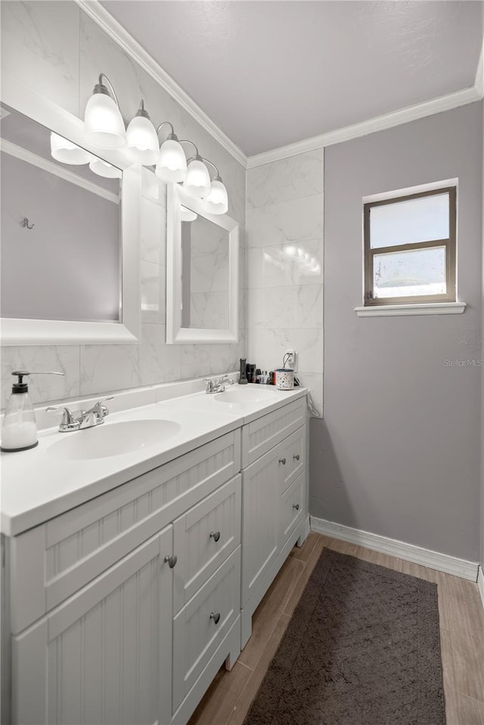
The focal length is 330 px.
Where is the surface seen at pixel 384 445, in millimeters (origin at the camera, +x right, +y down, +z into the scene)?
(838, 491, 1915)

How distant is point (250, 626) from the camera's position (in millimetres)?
1362

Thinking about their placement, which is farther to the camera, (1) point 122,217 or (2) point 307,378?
(2) point 307,378

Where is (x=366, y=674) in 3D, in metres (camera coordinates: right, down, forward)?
(0.46, 1.16, 1.21)

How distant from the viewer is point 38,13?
1.08 m

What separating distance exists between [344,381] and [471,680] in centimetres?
135

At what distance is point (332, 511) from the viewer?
2076 mm

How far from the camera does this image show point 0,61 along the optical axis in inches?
38.3

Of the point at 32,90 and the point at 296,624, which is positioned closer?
the point at 32,90

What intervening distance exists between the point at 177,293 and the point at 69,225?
560mm

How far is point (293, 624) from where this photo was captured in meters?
1.41

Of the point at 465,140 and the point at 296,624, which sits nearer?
the point at 296,624

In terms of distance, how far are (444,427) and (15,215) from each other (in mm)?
2117

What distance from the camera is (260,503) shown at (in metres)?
1.42

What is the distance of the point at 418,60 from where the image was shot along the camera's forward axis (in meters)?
1.49

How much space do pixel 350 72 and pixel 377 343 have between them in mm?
1357

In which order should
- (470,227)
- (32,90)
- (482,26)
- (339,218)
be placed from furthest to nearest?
(339,218), (470,227), (482,26), (32,90)

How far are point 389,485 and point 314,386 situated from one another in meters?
0.72

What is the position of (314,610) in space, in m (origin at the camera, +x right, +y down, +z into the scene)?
(0.33, 1.13, 1.48)

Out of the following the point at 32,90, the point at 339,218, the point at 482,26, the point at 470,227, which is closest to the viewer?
the point at 32,90

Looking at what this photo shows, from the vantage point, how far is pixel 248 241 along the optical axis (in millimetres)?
2334

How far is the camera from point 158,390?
154 cm

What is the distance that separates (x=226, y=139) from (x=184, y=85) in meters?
0.46
